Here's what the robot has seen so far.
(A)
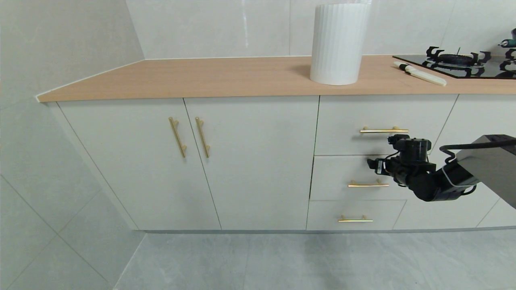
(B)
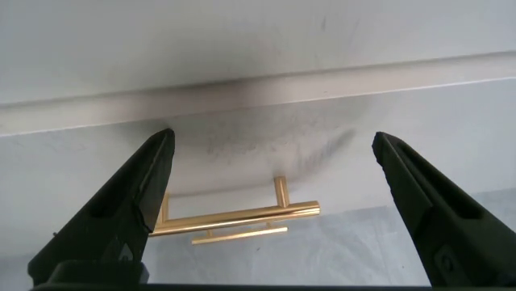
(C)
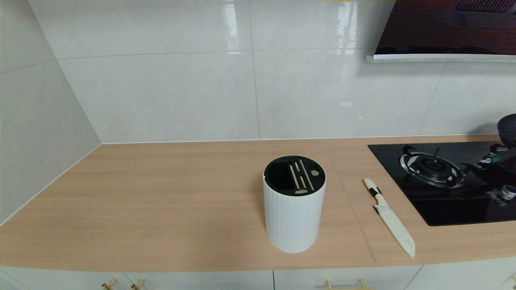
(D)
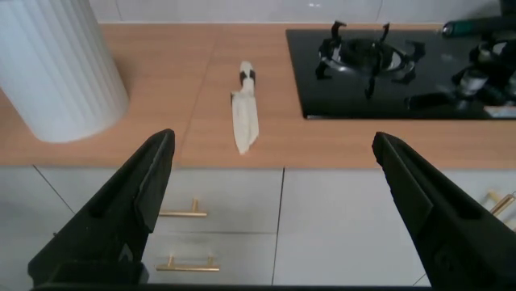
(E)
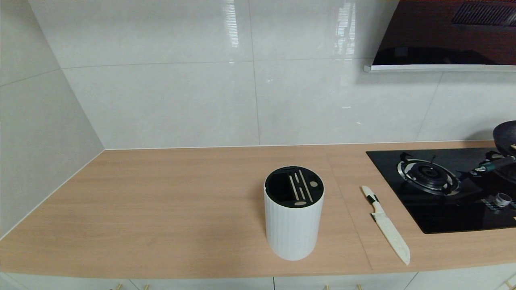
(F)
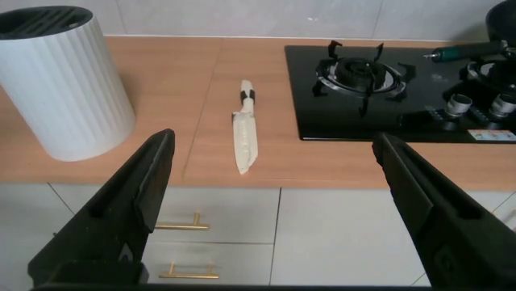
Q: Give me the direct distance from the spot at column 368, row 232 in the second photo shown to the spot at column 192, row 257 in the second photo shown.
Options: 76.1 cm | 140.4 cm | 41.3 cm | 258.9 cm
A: 41.3 cm
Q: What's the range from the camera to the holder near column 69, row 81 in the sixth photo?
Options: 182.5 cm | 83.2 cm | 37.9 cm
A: 37.9 cm
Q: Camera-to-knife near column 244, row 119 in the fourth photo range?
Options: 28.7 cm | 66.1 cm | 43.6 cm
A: 43.6 cm
